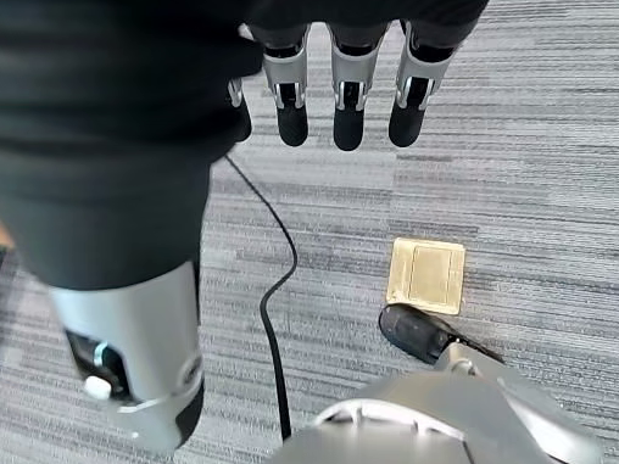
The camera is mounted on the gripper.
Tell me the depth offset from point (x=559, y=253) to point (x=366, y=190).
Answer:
0.105m behind.
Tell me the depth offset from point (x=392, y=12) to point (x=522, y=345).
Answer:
0.478m behind.
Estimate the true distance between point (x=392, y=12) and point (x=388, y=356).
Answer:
I get 0.577m.
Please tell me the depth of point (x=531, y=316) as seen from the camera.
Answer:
About 0.558m.
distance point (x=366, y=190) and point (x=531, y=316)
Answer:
0.324m or so.
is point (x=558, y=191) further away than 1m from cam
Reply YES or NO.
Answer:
NO
